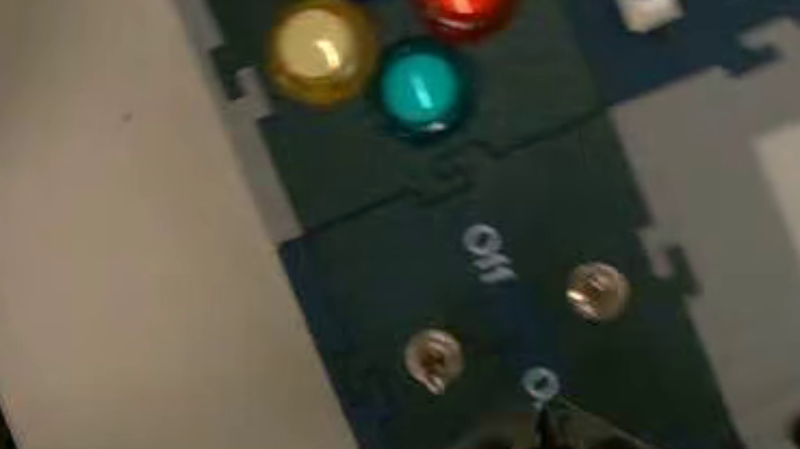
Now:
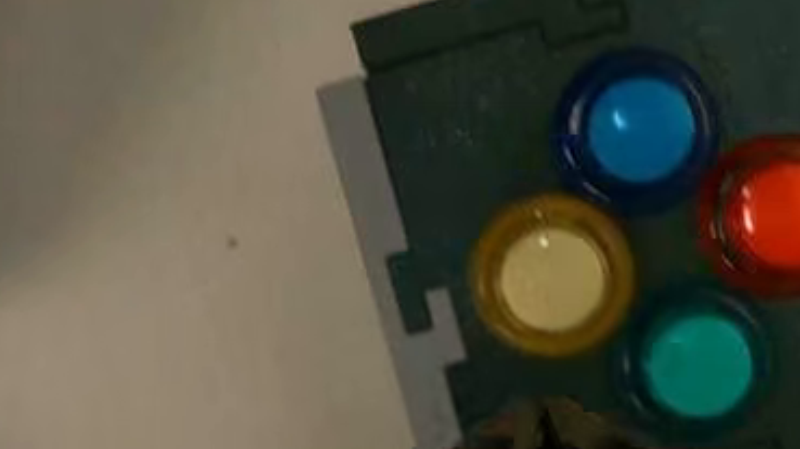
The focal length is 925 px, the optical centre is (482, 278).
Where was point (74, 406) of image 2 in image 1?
[22, 259]
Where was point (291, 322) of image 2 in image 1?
[180, 169]
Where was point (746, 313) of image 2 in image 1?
[451, 51]
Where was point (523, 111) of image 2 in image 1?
out of view
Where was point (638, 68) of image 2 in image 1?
out of view
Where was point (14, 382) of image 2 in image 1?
out of view
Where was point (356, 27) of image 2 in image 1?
out of view
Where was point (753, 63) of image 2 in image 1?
out of view
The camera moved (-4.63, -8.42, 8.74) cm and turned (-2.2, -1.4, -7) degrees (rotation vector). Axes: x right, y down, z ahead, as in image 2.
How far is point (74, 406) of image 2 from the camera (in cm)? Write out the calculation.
Same point in image 1: (22, 259)
Lens distortion: small
Without the rotation = (22, 259) rotated by (2.2, 1.4, 7) degrees = (56, 170)
Disparity in y = 170 - 406 = -236 px
Pixels from centre = 170 - 278 = -108 px
Depth = (focal length · move down - pixels from centre · move ahead) / disparity = (925 · (-8.42) - (-108) · 8.74) / (-236) = (-7788.5 - (-943.92)) / (-236) = -6844.58 / (-236) = 29.0 cm
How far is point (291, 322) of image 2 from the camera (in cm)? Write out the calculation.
Same point in image 1: (180, 169)
Lens distortion: small
Without the rotation = (180, 169) rotated by (2.2, 1.4, 7) degrees = (221, 99)
Disparity in y = 99 - 322 = -223 px
Pixels from centre = 99 - 278 = -179 px
Depth = (focal length · move down - pixels from centre · move ahead) / disparity = (925 · (-8.42) - (-179) · 8.74) / (-223) = (-7788.5 - (-1564.46)) / (-223) = -6224.04 / (-223) = 27.9 cm
